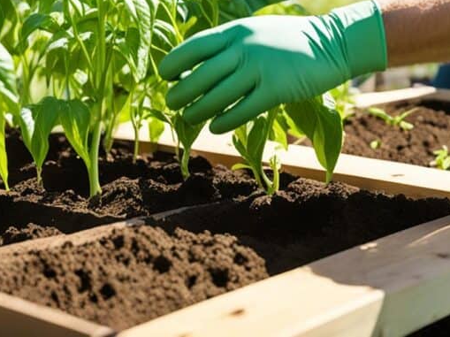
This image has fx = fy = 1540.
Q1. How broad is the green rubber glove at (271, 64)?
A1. 0.08 metres

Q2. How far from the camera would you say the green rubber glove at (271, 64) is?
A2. 1.43 metres

